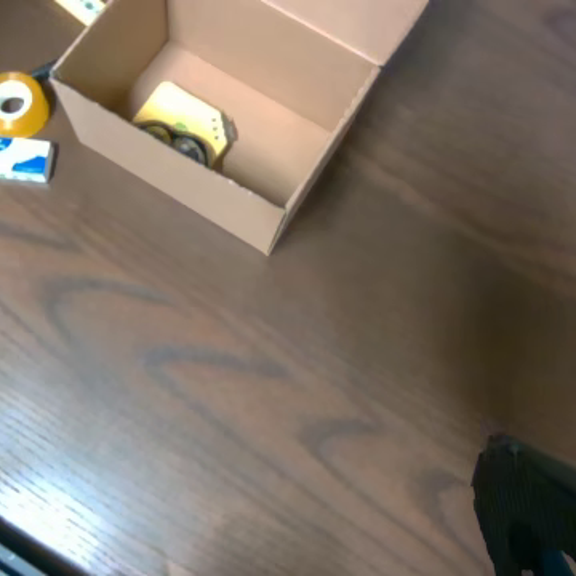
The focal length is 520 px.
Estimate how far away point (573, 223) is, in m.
0.454
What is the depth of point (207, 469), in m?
0.391
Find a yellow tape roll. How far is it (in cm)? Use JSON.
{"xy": [12, 104], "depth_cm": 44.7}
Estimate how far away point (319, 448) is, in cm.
39.9
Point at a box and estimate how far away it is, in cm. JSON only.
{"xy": [279, 58], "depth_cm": 42.1}
